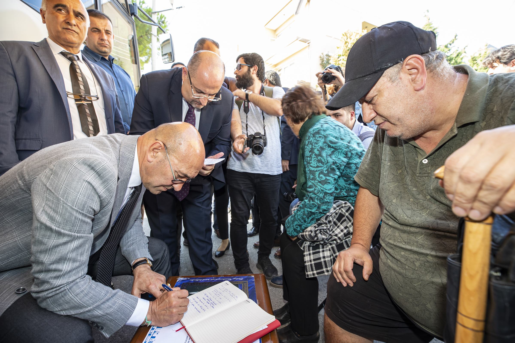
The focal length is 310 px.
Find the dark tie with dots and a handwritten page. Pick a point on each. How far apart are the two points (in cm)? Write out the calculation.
Dark tie with dots: at (115, 240), depth ≈ 110.1 cm
Handwritten page: at (211, 302), depth ≈ 96.4 cm
Gap across the image ≈ 39.2 cm
Depth gap = 110.1 − 96.4 = 13.7 cm
Straight-line distance = √(gap across the image² + depth gap²) = √(39.2² + 13.7²) = 41.5 cm
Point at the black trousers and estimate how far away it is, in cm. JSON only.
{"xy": [299, 288], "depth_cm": 122.8}
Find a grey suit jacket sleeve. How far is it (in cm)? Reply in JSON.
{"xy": [74, 241], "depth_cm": 83.8}
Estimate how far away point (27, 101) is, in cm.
128.3
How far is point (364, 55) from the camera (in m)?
0.858
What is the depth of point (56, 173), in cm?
83.4
